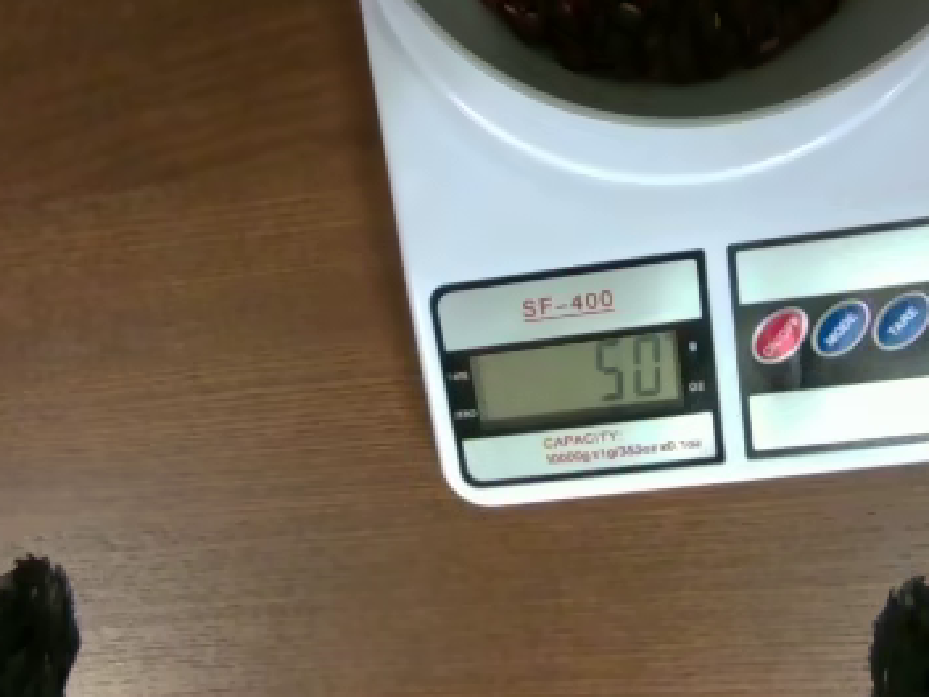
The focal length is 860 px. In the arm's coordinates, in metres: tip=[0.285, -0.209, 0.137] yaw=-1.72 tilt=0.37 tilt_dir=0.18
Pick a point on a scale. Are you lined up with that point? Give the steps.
Scale: at (732, 302)
Going straight down, the gripper lands at: (546, 398)
Gap right in the picture ≈ 0.045 m
Gap up in the picture ≈ 0.027 m
Picture right, in the arm's axes = (cos(yaw), sin(yaw)) = (cos(-1.72), sin(-1.72)) = (-0.149, -0.989)
Picture up, in the arm's axes = (-sin(yaw), cos(yaw)) = (0.989, -0.149)
Move = gap right × picture right + gap up × picture up = 0.045 × (-0.149, -0.989) + 0.027 × (0.989, -0.149) = (0.020, -0.049) m
New position = tip + move = (0.285, -0.209) + (0.020, -0.049) = (0.305, -0.258) m
Length of the move = √(0.020² + (-0.049)²) = 0.053 m
Lined up (within 0.02 m)? 0.053 ≥ 0.02, so no
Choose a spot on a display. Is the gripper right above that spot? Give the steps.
Display: at (613, 373)
Going straight down, the gripper lands at: (546, 398)
Gap right in the picture ≈ 0.017 m
Gap up in the picture ≈ 0.008 m
Picture right, in the arm's axes = (cos(yaw), sin(yaw)) = (cos(-1.72), sin(-1.72)) = (-0.149, -0.989)
Picture up, in the arm's axes = (-sin(yaw), cos(yaw)) = (0.989, -0.149)
Move = gap right × picture right + gap up × picture up = 0.017 × (-0.149, -0.989) + 0.008 × (0.989, -0.149) = (0.005, -0.018) m
New position = tip + move = (0.285, -0.209) + (0.005, -0.018) = (0.290, -0.227) m
Length of the move = √(0.005² + (-0.018)²) = 0.019 m
Lined up (within 0.02 m)? 0.019 < 0.02, so yes
